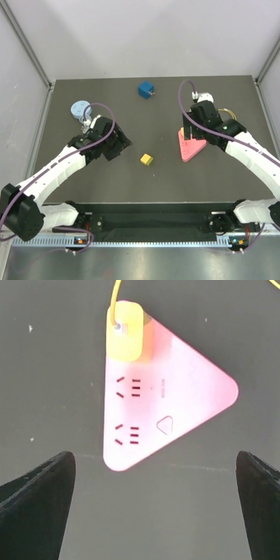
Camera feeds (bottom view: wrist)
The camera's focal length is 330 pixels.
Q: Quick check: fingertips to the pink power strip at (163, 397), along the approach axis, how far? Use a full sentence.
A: Looking down the gripper's axis, the fingertips are behind the pink power strip at (163, 397) by 11.3 cm.
